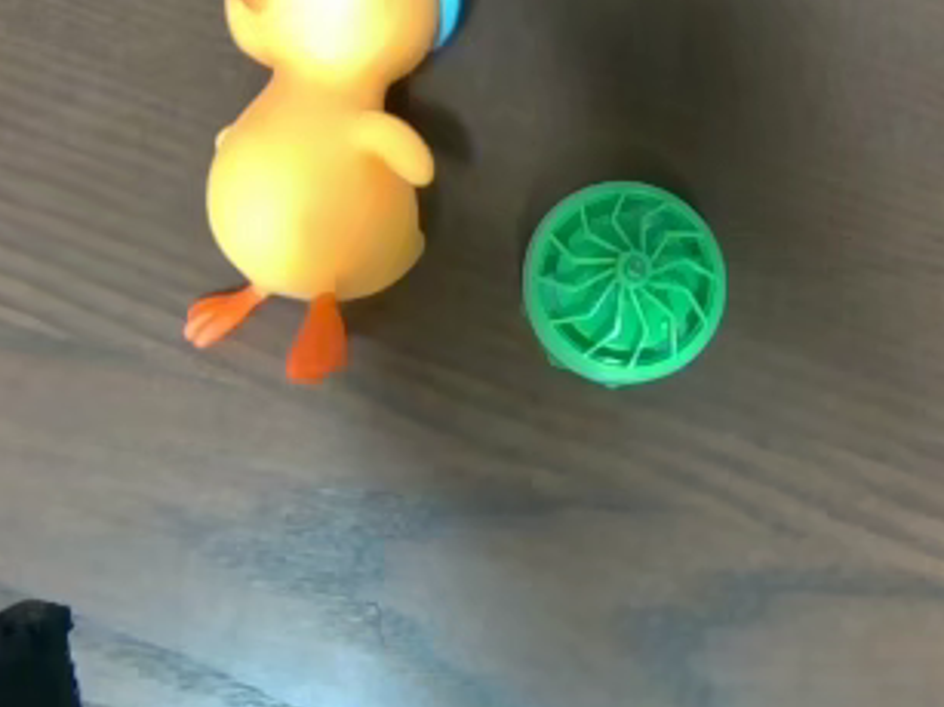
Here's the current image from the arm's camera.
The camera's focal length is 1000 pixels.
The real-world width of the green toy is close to 5.0 cm.
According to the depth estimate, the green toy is 24.9 cm from the camera.
